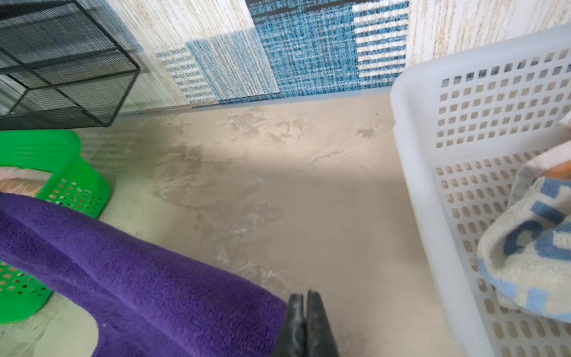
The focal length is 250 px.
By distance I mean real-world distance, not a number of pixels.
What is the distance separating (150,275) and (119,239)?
47 millimetres

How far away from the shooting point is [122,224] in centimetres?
40.0

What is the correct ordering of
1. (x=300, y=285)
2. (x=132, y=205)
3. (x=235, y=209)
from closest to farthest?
(x=300, y=285)
(x=235, y=209)
(x=132, y=205)

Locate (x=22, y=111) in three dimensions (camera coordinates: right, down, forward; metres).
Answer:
(-0.534, -0.131, 0.548)

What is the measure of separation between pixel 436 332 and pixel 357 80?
1.085 ft

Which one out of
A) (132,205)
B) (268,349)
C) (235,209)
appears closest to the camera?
(268,349)

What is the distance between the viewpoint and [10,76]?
55.2 centimetres

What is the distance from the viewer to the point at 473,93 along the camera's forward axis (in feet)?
0.730

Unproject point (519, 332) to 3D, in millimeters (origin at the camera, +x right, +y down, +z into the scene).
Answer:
(180, 111, 184)

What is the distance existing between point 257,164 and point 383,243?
7.86 inches

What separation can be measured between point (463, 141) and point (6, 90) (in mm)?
867

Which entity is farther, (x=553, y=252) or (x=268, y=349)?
(x=553, y=252)

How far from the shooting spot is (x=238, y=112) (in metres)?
0.443

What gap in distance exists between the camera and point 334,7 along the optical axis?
1.048 ft

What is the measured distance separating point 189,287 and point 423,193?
153 millimetres

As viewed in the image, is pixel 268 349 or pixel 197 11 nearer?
pixel 268 349

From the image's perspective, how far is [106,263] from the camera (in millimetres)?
168

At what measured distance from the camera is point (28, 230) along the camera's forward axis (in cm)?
19.7

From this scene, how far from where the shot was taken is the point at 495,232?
0.610 ft

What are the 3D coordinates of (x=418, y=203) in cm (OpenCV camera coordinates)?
(8.9, 1.5, 16.3)

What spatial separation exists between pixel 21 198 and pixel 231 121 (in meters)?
0.275

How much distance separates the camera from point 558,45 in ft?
0.624

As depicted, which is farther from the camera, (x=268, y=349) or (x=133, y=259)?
(x=133, y=259)
